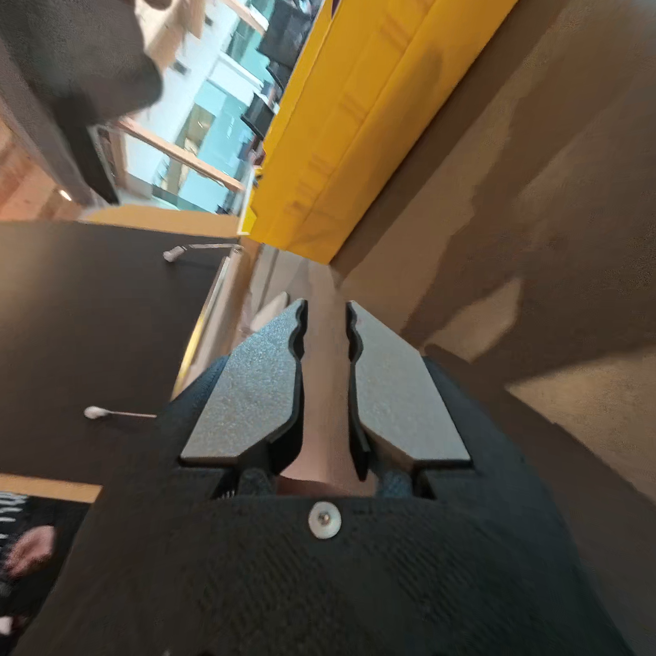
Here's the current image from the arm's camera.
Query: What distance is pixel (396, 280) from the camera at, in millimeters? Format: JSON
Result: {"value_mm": 203}
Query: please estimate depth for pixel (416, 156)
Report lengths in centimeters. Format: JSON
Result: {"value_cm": 23.6}
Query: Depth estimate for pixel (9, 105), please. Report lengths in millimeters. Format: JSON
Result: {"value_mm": 100}
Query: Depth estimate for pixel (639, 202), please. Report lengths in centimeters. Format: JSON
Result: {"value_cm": 9.8}
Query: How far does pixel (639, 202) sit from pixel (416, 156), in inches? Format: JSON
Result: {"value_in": 6.9}
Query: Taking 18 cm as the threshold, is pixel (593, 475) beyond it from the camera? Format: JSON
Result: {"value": false}
